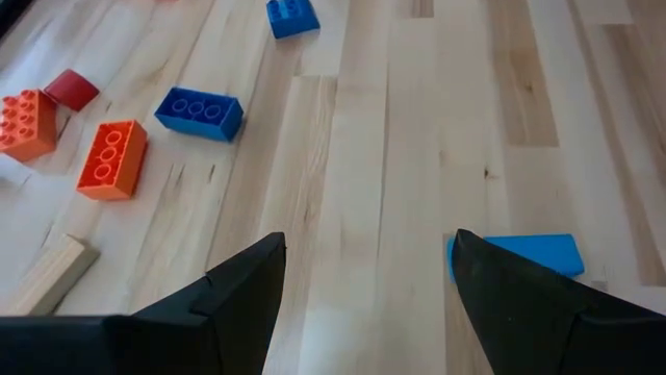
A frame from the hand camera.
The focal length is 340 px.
Operator: Say whether the spot at (84, 181) sits closer to the lens than the spot at (201, 300) does.
Robot: nope
Operator: which is deeper the blue block near (546, 250) or the spot at (497, 154)
Robot: Farther: the spot at (497, 154)
Operator: closer one? the spot at (641, 247) / the spot at (539, 72)
Robot: Looks like the spot at (641, 247).
